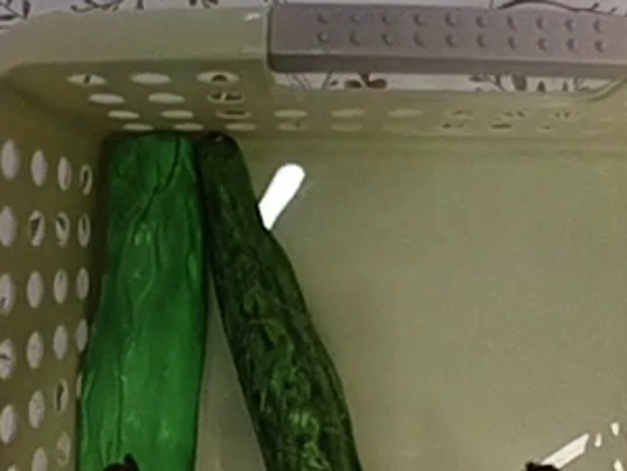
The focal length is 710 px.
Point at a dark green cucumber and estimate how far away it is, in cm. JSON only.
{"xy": [286, 369], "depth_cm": 18.1}
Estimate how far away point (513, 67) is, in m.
0.14
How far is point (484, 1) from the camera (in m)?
0.23
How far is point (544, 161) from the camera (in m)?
0.22
